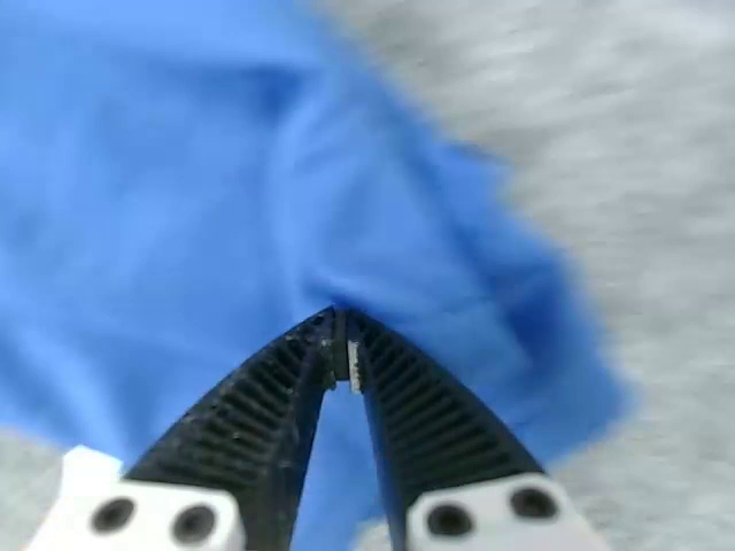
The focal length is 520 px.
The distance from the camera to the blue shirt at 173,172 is fourteen centimetres.
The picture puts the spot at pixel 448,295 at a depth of fifteen centimetres.
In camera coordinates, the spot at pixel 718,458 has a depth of eighteen centimetres.
